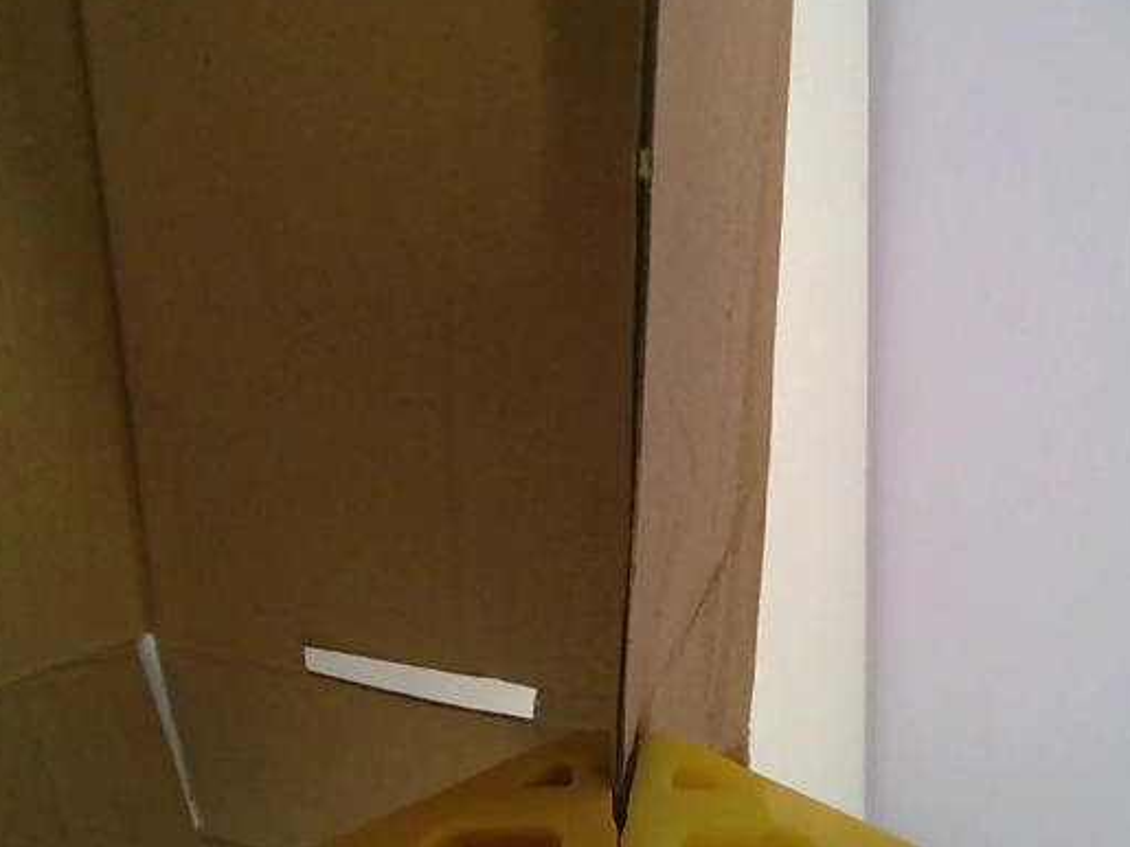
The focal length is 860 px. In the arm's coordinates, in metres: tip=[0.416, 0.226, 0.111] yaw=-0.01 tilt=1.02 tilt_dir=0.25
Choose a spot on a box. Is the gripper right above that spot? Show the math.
Box: at (345, 260)
Going straight down, the gripper lands at: (173, 614)
Gap right in the image ≈ 0.013 m
Gap up in the image ≈ 0.056 m
Image right, in the arm's axes = (cos(yaw), sin(yaw)) = (cos(-0.01), sin(-0.01)) = (1.000, -0.010)
Image up, in the arm's axes = (-sin(yaw), cos(yaw)) = (0.010, 1.000)
Move = gap right × image right + gap up × image up = 0.013 × (1.000, -0.010) + 0.056 × (0.010, 1.000) = (0.014, 0.056) m
Target = tip + move = (0.416, 0.226) + (0.014, 0.056) = (0.430, 0.282) m
Distance to move = √(0.014² + 0.056²) = 0.058 m
Lined up (within 0.02 m)? 0.058 ≥ 0.02, so no
